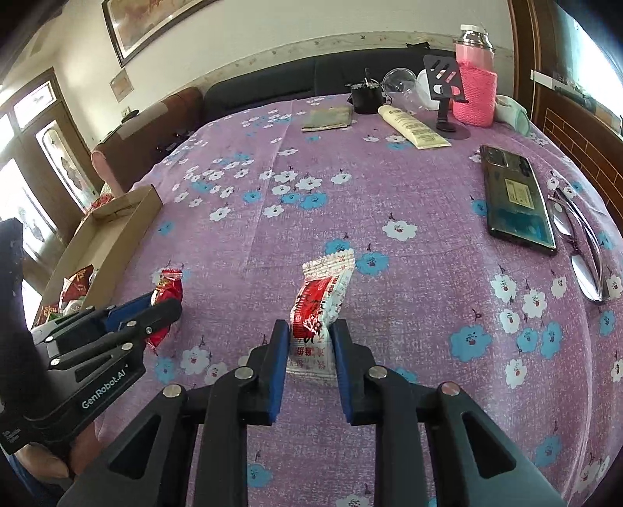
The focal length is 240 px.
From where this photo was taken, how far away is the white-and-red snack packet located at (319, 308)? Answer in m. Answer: ~0.114 metres
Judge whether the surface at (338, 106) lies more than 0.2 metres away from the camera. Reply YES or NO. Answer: YES
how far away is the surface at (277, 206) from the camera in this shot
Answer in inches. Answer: ~9.3 inches
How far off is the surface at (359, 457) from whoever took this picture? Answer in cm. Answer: ~9.2 centimetres
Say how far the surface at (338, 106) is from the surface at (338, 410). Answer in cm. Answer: ~51.2 centimetres
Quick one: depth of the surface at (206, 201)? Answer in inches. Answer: ~11.1 inches
